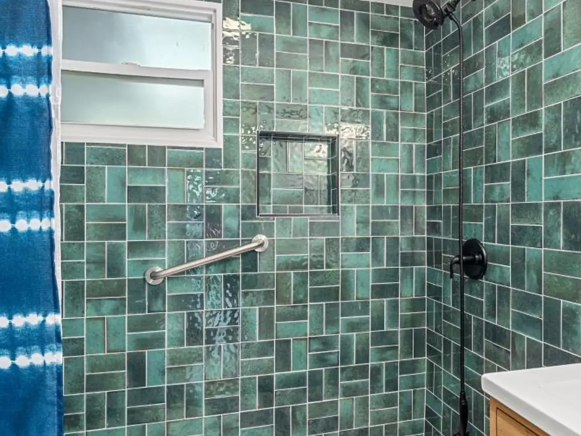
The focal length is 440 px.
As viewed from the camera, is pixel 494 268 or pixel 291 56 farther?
pixel 291 56

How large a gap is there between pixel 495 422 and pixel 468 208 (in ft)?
3.48

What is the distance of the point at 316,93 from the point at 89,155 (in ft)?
3.50

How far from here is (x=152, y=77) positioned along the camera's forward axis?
2.15 metres

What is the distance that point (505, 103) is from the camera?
5.32 feet

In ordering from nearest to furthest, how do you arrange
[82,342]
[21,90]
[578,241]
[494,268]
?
[21,90], [578,241], [494,268], [82,342]

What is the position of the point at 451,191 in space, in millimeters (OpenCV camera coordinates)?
(776, -124, 2012)

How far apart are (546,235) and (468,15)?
106cm

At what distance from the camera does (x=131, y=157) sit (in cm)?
203

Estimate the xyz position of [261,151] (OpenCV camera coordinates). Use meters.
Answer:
(-0.12, -0.32, 2.15)

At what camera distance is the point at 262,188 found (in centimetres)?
216

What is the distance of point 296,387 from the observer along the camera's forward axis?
2.17 m

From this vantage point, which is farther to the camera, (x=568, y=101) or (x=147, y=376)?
(x=147, y=376)

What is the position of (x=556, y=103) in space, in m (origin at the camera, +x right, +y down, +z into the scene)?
(0.88, -0.38, 1.36)

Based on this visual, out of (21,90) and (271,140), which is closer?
(21,90)

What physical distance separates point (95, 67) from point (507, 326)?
6.82ft

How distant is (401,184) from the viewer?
225 centimetres

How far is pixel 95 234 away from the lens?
2012 millimetres

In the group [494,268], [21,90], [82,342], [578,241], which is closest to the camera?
[21,90]

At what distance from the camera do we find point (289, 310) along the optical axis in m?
2.16

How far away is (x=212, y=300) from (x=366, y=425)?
1.02 meters

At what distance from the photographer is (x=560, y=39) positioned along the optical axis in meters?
1.34

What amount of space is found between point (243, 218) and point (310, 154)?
0.46 meters
